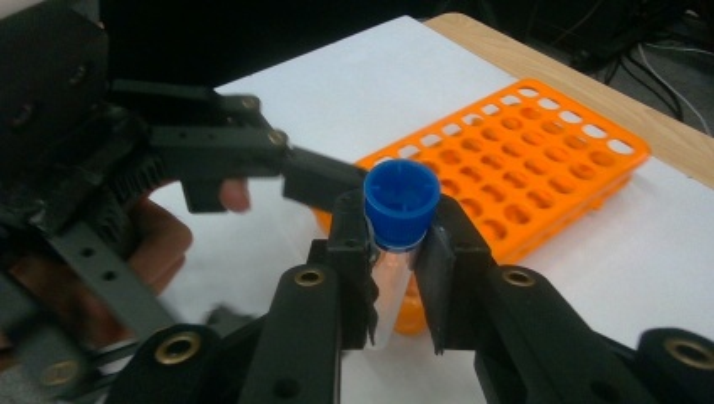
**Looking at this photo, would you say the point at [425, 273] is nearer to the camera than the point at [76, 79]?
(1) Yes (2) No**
1

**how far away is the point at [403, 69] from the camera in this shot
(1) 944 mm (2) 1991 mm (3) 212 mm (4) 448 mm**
4

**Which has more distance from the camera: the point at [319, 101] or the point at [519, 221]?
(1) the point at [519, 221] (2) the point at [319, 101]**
2

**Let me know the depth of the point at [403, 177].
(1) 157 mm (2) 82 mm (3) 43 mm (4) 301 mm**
2

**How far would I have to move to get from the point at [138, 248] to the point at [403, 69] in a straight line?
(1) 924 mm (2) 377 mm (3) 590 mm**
2

